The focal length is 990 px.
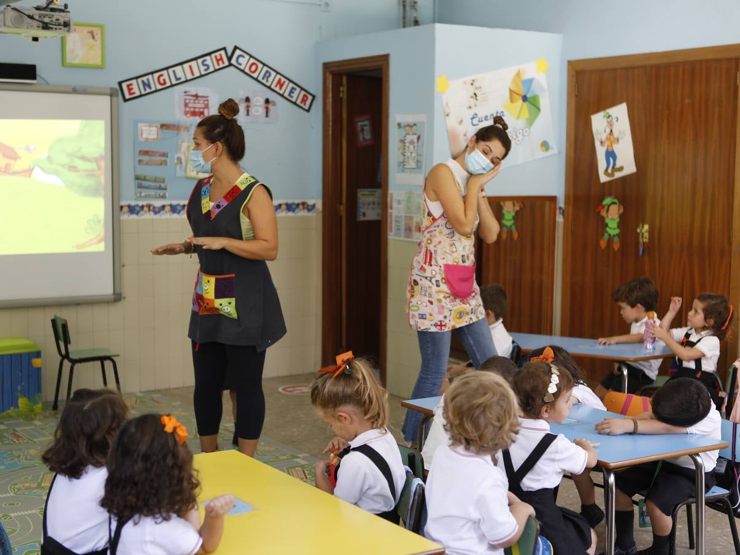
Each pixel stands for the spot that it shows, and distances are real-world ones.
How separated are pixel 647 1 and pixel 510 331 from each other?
86.9 inches

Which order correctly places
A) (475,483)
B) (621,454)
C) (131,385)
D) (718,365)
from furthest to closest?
1. (131,385)
2. (718,365)
3. (621,454)
4. (475,483)

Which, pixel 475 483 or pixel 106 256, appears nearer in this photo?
pixel 475 483

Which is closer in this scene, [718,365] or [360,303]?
[718,365]

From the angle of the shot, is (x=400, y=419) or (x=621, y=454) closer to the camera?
(x=621, y=454)

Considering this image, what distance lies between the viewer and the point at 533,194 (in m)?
6.24

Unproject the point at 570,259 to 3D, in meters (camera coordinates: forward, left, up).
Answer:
(6.25, -1.26, 0.11)

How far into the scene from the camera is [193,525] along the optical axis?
2.07 meters

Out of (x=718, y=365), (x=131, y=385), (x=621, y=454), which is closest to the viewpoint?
(x=621, y=454)

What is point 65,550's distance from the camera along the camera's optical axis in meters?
2.24

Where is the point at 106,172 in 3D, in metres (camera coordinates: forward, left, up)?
(6.14, 1.62, 0.65)

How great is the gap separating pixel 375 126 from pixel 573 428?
4250mm

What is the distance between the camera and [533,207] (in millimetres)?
6291

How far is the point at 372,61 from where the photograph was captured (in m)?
6.39

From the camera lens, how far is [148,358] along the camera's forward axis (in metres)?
6.48

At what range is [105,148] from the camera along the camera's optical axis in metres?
6.12

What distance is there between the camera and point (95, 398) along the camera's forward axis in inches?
90.8

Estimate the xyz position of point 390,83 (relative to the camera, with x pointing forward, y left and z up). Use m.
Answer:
(6.20, -0.13, 1.21)

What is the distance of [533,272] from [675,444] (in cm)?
338

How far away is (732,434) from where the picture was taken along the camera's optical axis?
130 inches

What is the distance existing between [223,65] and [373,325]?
7.15 ft

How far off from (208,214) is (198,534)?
1.97m

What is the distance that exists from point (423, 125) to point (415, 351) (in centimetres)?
139
